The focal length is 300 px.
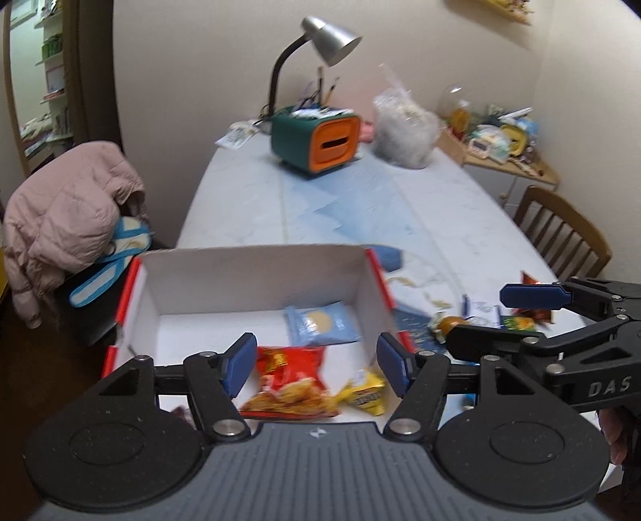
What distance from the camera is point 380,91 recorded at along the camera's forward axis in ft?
3.312

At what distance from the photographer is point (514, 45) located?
83.8 cm

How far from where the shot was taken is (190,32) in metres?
0.746

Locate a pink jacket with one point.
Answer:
[67,212]

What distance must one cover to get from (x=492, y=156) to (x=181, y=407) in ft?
3.943

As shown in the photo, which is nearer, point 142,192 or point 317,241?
point 317,241

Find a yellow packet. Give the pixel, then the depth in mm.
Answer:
(364, 391), 294 mm

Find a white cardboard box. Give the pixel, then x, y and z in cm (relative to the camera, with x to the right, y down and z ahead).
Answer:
(256, 276), at (-7.4, 1.1, 35.8)

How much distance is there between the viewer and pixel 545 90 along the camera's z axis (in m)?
0.935

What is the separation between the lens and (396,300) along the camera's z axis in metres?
0.446

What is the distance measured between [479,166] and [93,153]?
52.38 inches

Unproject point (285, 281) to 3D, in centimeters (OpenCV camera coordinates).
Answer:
(-4.0, 1.8, 37.2)

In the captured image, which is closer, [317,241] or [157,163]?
[317,241]

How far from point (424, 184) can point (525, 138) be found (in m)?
0.761

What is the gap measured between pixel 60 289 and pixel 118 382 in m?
0.987

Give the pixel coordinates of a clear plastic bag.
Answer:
[402,134]

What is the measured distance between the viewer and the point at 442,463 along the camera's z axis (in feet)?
0.150

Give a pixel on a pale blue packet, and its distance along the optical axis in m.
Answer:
(320, 322), 0.380 m

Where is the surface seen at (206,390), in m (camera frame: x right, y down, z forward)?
(-0.031, 0.034, 0.075)

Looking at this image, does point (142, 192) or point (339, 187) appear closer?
point (339, 187)

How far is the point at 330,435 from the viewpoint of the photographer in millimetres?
58

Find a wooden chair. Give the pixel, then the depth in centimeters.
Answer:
[561, 237], 91.4 centimeters

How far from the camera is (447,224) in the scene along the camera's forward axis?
62.6 cm
